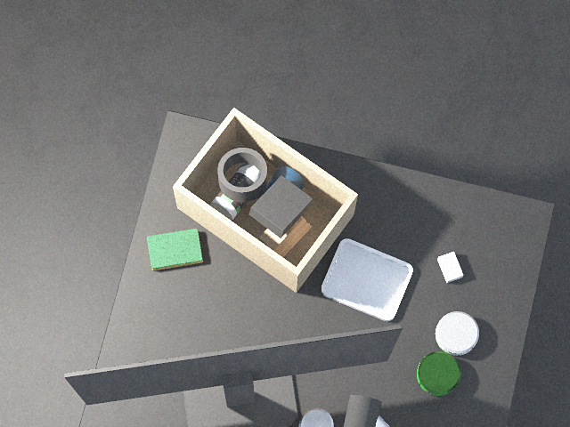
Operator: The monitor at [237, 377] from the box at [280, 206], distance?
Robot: 0.38 meters
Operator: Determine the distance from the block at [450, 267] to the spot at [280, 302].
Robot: 0.35 meters
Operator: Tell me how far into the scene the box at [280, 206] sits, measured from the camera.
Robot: 3.21 meters
